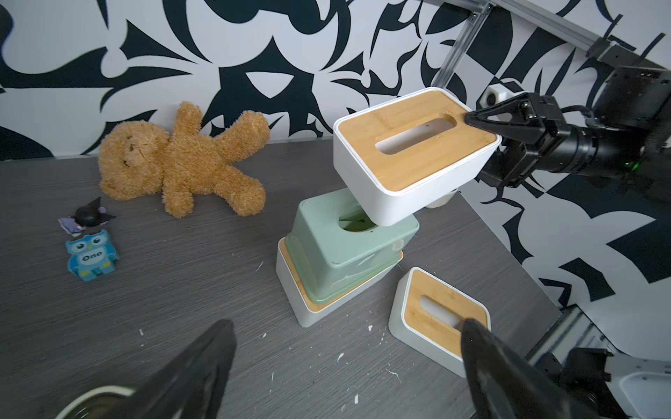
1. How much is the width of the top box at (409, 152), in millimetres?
165 millimetres
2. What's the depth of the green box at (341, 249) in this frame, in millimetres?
302 millimetres
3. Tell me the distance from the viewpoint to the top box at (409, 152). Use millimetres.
255 millimetres
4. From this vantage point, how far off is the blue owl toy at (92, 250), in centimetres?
37.3 centimetres
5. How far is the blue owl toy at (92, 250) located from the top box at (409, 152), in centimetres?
50.2 centimetres
